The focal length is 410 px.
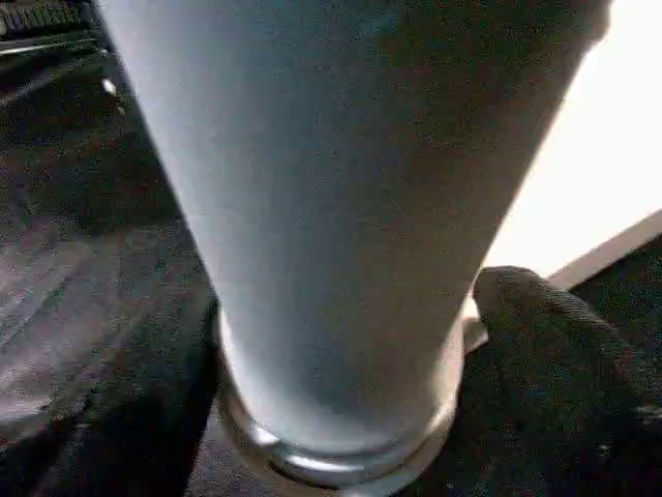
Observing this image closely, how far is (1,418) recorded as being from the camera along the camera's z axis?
0.441 feet

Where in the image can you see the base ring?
(341, 456)
